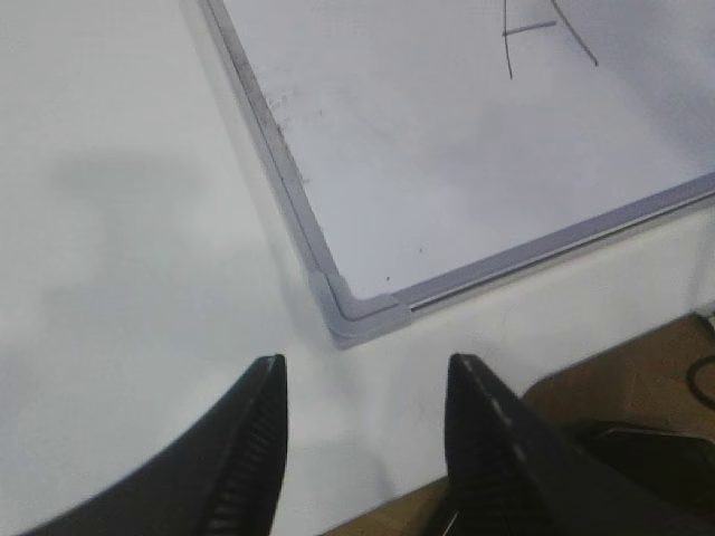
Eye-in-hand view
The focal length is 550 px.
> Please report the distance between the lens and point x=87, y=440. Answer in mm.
299 mm
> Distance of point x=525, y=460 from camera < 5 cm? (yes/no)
No
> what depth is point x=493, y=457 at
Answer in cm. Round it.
9 cm
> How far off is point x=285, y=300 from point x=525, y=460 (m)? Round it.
0.26 m
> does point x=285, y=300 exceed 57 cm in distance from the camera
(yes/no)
No
